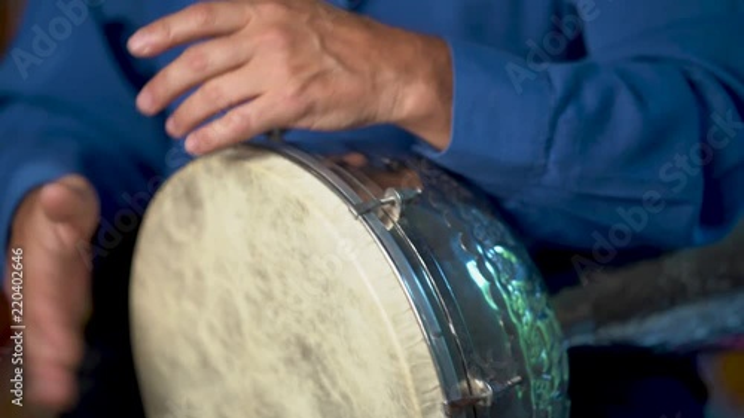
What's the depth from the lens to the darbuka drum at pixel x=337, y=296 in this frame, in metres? 0.804 m
